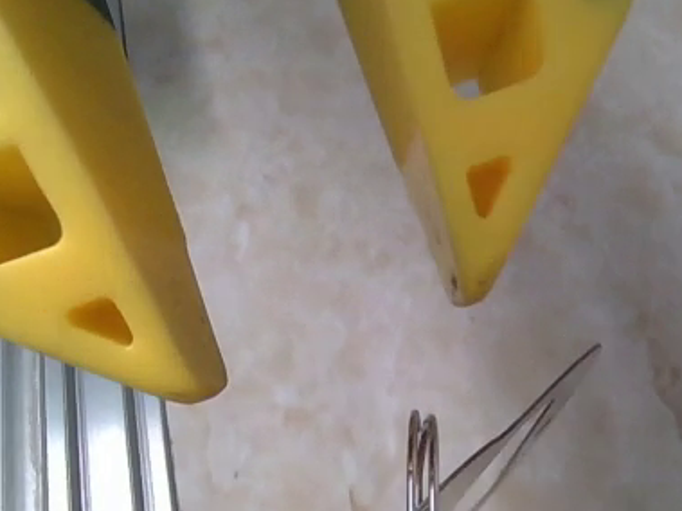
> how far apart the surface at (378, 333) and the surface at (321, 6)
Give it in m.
roughly 0.283 metres
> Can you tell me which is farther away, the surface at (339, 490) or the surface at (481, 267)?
The surface at (339, 490) is the farther one.
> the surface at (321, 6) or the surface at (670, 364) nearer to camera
That's the surface at (670, 364).
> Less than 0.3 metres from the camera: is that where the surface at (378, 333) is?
no
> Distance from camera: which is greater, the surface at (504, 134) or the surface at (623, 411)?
The more distant is the surface at (623, 411).
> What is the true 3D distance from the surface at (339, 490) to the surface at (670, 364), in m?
Straight line: 0.201 metres.
